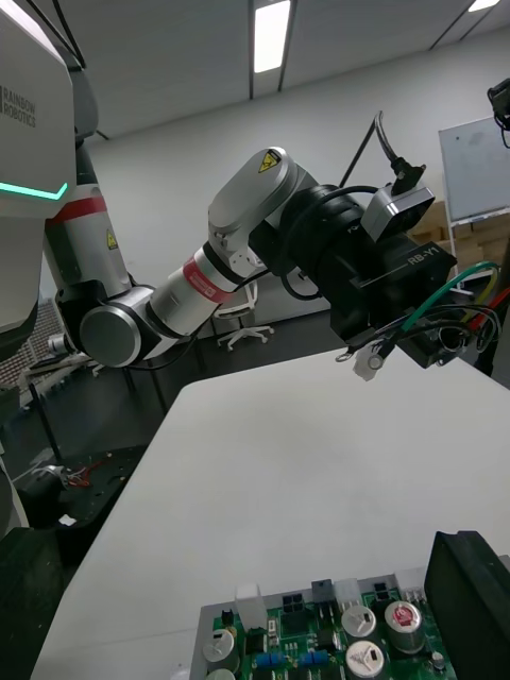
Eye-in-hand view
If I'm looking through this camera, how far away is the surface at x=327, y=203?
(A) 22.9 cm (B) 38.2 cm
B
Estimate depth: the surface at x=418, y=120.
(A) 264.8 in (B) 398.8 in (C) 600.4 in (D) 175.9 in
D
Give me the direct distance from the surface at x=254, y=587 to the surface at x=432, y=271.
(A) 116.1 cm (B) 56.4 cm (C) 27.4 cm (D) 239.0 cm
C
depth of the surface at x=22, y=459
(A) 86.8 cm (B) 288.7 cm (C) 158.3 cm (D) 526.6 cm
B
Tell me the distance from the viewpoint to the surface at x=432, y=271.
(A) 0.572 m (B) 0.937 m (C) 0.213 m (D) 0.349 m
D
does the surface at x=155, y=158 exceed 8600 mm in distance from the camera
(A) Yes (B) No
B
